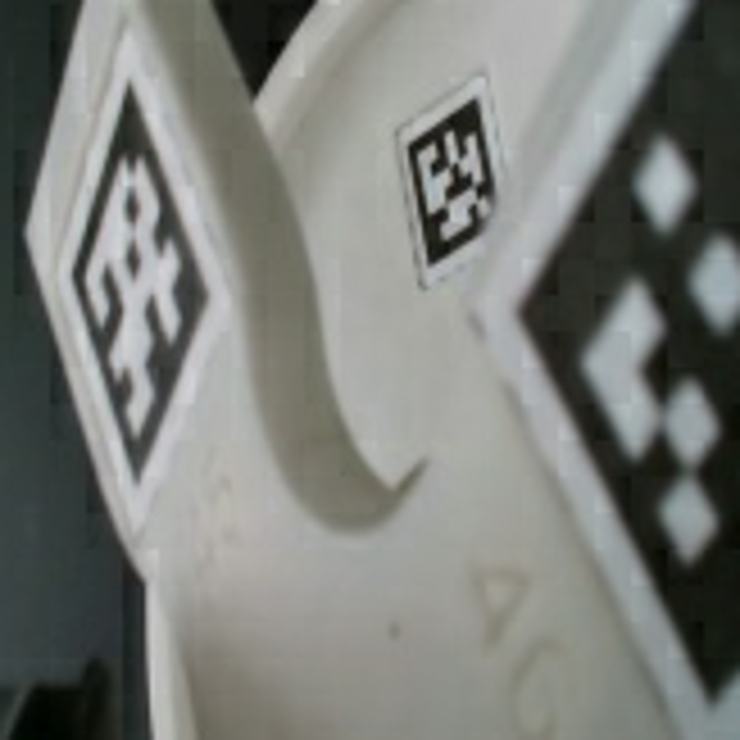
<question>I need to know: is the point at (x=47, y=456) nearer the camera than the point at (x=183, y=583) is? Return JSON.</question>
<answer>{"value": false}</answer>
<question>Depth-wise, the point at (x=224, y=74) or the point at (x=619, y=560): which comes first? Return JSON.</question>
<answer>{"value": "point at (x=619, y=560)"}</answer>
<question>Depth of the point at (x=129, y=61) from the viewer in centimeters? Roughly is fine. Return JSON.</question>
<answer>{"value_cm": 7}</answer>
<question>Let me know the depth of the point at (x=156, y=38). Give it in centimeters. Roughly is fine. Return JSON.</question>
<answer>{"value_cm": 7}</answer>
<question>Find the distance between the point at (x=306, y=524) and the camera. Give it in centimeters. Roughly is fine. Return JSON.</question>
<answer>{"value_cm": 6}</answer>
